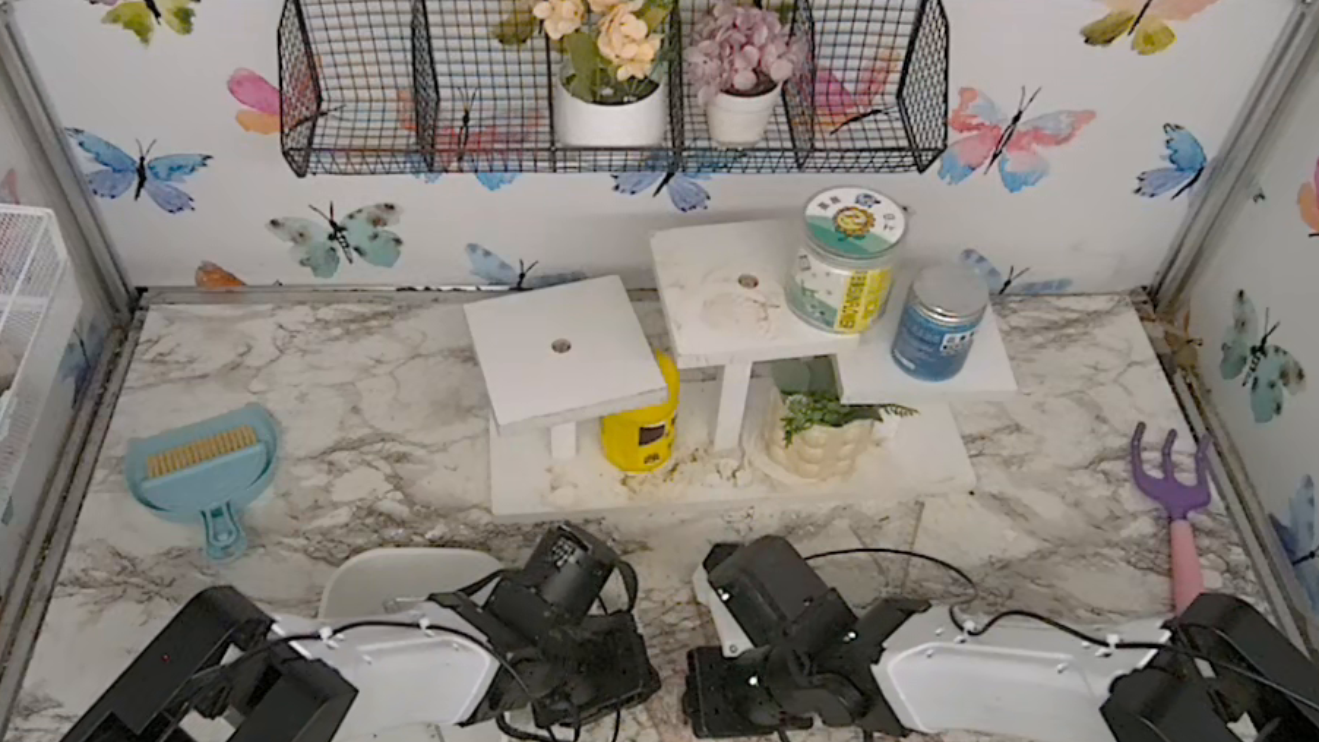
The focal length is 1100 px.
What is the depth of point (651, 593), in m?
1.00
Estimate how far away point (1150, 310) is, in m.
1.25
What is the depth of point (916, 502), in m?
1.07
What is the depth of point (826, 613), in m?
0.75
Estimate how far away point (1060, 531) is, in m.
1.04
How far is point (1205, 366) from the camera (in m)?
1.23
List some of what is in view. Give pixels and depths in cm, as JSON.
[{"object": "clear triangle ruler", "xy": [891, 543], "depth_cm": 104.1}, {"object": "cream bubble plant pot", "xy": [821, 438], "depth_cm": 100.2}, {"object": "yellow can", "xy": [639, 441], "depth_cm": 102.1}, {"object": "blue lidded jar", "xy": [943, 305], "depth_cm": 89.4}, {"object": "sunflower seed jar", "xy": [843, 284], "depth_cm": 84.5}, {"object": "teal dustpan brush", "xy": [205, 467], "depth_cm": 107.3}]
